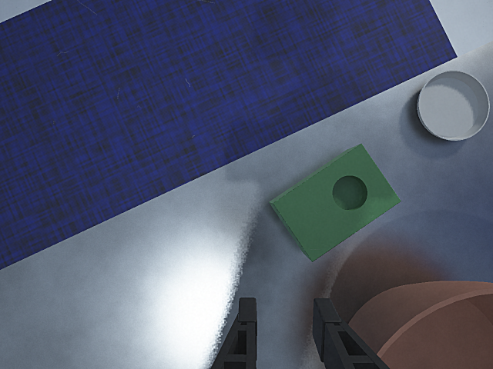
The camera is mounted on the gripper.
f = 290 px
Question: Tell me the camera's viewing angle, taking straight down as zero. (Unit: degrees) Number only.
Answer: 2

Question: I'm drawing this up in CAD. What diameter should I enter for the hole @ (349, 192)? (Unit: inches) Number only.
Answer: 1.2

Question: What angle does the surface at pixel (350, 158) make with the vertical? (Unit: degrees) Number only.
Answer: 90

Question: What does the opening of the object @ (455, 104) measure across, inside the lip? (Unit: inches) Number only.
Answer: 2.6

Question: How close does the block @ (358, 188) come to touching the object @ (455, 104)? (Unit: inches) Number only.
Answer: 2.8

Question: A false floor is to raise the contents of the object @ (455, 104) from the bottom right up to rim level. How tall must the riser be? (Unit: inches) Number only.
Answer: 0.3

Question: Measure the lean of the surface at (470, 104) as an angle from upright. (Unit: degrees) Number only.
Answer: 90

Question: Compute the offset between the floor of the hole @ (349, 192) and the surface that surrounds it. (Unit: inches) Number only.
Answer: 0.4

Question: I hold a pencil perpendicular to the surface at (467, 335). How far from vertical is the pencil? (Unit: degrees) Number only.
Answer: 0

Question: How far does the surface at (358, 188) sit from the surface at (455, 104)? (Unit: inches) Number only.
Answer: 5.4

